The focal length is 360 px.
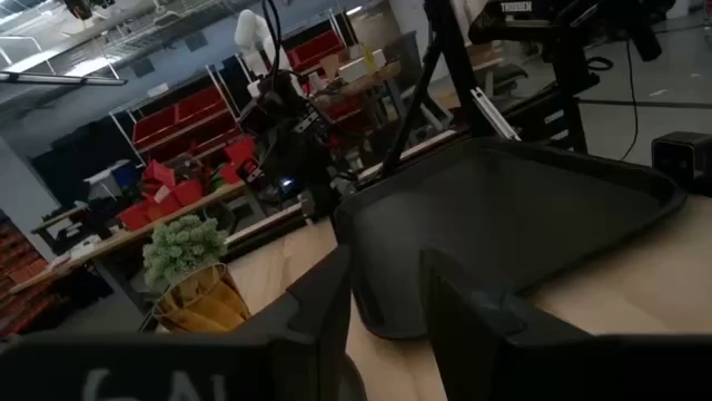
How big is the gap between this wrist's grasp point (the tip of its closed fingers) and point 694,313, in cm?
31.3

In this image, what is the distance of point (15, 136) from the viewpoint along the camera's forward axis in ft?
13.369

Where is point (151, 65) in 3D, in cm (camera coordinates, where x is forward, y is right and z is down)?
(427.2, -247.8, -166.2)

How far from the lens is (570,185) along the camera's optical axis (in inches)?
19.30

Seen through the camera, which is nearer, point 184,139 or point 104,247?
point 104,247

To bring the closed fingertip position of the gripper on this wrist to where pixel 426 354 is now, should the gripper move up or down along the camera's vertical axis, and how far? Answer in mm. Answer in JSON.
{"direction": "down", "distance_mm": 126}

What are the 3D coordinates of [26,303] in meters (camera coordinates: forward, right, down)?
(3.401, -3.174, 0.947)

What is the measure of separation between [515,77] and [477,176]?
2.452 metres

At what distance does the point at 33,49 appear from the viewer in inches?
149.92

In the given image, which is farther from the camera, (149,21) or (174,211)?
(149,21)

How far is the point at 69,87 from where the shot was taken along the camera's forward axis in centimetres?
411.3

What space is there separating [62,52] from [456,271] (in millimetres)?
5376

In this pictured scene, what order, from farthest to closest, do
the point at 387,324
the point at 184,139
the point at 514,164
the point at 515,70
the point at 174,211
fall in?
1. the point at 184,139
2. the point at 515,70
3. the point at 174,211
4. the point at 514,164
5. the point at 387,324

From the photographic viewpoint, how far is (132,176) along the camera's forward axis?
3892 millimetres

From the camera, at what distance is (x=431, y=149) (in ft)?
2.756

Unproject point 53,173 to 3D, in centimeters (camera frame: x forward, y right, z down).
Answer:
(414.6, -355.0, -36.0)

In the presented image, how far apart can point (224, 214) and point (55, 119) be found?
3.238m

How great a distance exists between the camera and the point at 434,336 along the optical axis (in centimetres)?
9.4

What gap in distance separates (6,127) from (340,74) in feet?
14.139

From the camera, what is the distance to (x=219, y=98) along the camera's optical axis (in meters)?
3.959

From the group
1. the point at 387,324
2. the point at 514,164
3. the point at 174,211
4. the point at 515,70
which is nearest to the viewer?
the point at 387,324

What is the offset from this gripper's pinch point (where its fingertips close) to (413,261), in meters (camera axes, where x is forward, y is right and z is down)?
(0.378, 0.063, 0.058)

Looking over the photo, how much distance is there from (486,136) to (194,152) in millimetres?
3784

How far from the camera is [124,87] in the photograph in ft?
13.936

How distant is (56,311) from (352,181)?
425.0cm

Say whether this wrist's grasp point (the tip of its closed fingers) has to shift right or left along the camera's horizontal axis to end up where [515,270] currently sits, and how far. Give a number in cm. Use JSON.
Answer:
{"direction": "right", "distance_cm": 16.1}

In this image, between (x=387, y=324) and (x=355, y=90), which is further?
(x=355, y=90)
